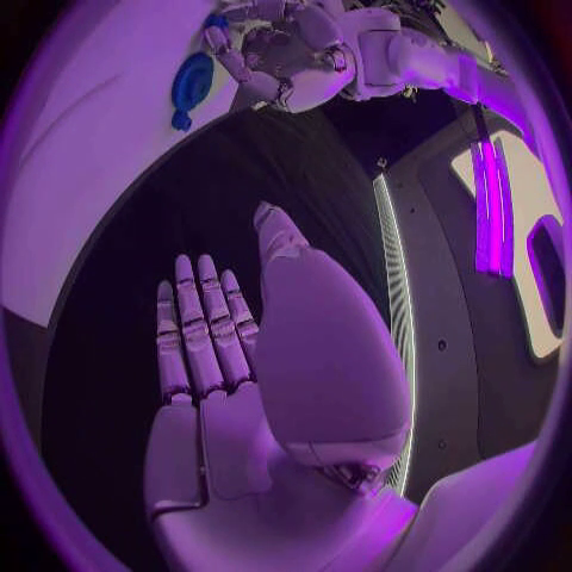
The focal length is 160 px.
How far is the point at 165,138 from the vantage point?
0.441 ft

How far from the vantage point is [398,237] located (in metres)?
1.771

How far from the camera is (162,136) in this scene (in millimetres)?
128

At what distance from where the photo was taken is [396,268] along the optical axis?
5.512ft

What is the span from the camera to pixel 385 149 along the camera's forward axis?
6.549ft

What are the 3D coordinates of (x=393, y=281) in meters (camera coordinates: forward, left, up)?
(1.648, -1.321, 0.037)

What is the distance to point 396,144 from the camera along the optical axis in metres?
1.880

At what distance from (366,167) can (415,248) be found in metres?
1.499

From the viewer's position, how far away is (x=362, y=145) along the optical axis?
6.749 feet

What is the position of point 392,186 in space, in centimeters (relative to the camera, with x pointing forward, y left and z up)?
(203.9, -176.3, 127.4)

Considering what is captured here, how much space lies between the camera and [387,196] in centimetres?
208.6

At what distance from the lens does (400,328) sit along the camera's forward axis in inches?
55.40

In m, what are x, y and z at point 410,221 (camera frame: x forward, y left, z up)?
(1.647, -1.669, 0.676)
